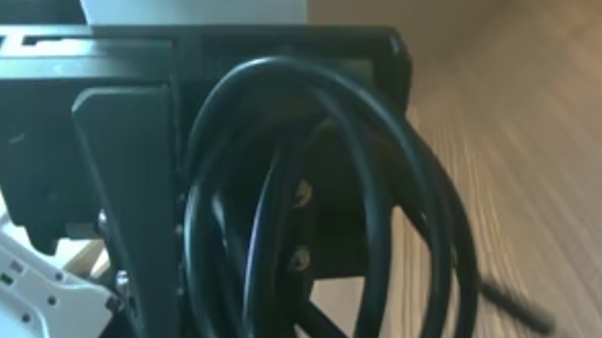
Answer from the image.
Question: Tell me how far into the scene the spot at pixel column 394, row 91 sits, measured from the camera. (in millimetres)
Answer: It's 168 mm away.

Question: Compare the spot at pixel column 248, row 324 with the spot at pixel column 467, row 203: which one is closer to the camera?
Answer: The spot at pixel column 248, row 324 is nearer the lens.

Question: i need the depth for the spot at pixel column 244, row 312
(in millimetres)
Answer: 113 mm from the camera.

